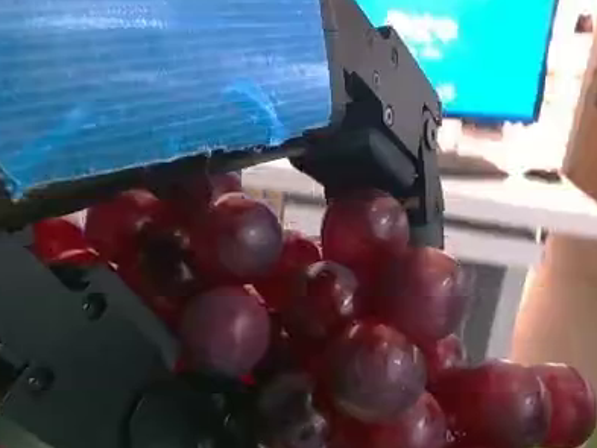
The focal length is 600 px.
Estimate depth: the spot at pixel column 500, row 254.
118 cm.
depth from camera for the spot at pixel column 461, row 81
126 cm.
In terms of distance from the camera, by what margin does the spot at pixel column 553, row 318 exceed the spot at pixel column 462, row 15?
118 cm.
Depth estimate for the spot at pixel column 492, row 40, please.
123 cm.
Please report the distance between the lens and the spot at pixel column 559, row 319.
241 cm.
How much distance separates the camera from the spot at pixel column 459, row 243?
119 cm.
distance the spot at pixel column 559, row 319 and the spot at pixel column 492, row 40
158 cm.
